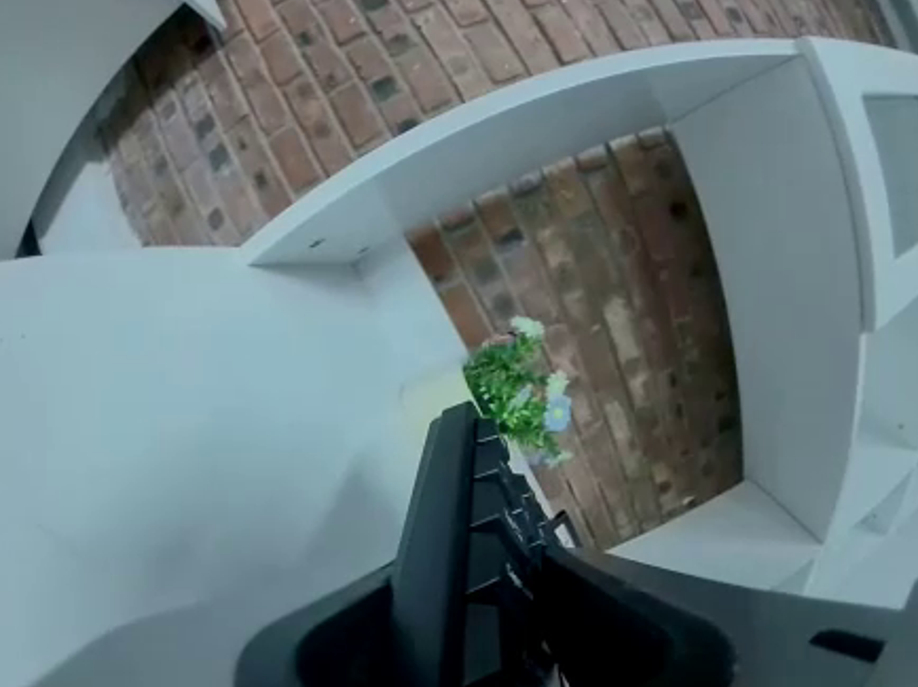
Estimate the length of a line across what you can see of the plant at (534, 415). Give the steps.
Real size ~ 16.1 cm
Endpoints: (496, 339), (558, 461)
Apparent size = sqrt((558 - 496)**2 + (461 - 339)**2) = 137 px
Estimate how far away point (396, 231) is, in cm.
34.7
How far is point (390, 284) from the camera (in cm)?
40.0
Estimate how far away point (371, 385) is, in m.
0.303
